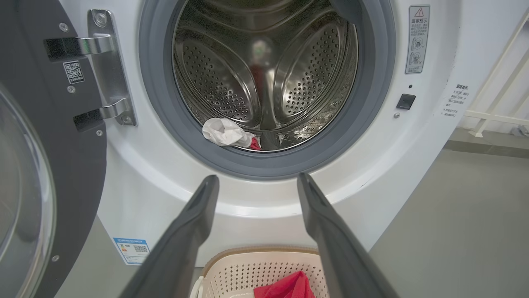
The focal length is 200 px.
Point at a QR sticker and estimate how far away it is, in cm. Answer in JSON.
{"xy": [73, 72], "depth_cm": 19.4}
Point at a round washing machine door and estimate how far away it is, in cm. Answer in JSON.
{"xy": [62, 157], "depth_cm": 19.0}
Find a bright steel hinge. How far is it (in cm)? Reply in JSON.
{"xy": [108, 66], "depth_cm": 23.8}
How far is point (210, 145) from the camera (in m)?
0.356
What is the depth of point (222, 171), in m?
0.367
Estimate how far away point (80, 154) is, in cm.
21.3
